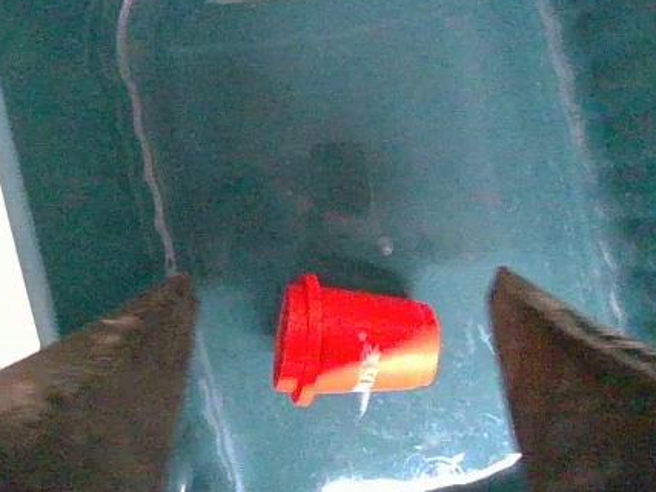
- Distance of the surface at (0, 152) from the lens?
(1) 0.439 m
(2) 0.126 m
(3) 0.290 m
(4) 0.191 m
- (2)
- Is the distance from the camera to the surface at (251, 305) smaller than the distance from the camera to the surface at (28, 176)?
(1) No
(2) Yes
- (1)
- Which of the surface at (54, 443) or the surface at (180, 132) is the shorter distance from the camera?
(1) the surface at (54, 443)
(2) the surface at (180, 132)
- (1)
- Tell me how far it is between the surface at (500, 480) and the surface at (194, 475).
(1) 0.030 m
(2) 0.097 m
(3) 0.017 m
(4) 0.054 m
- (2)
- How far is the surface at (194, 475) from me, looking through this camera?
(1) 0.109 m
(2) 0.186 m
- (2)
